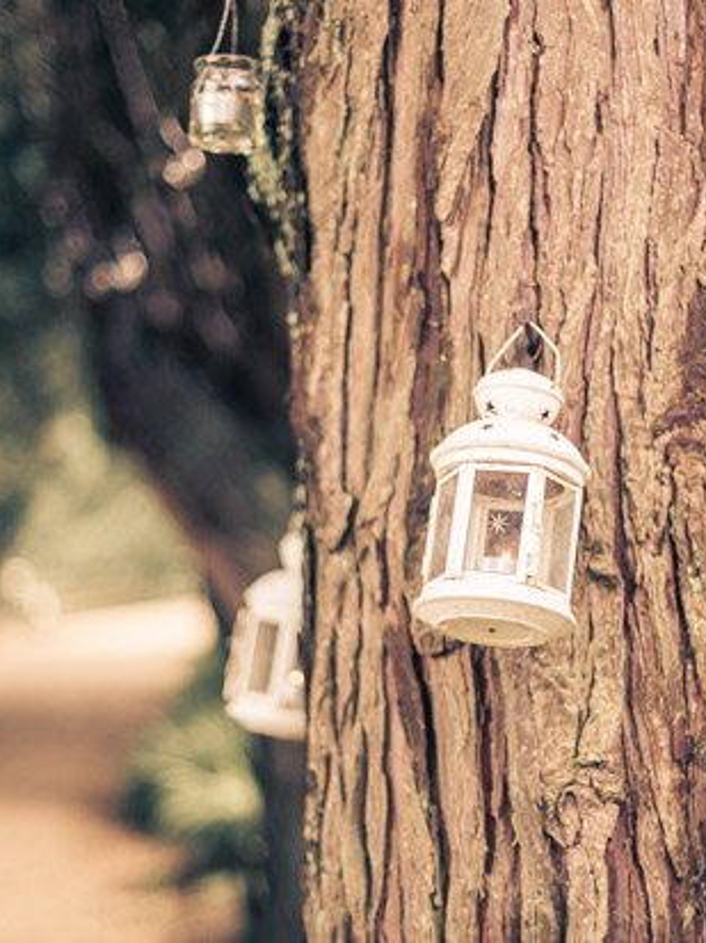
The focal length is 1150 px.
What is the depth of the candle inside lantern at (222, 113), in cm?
234.2
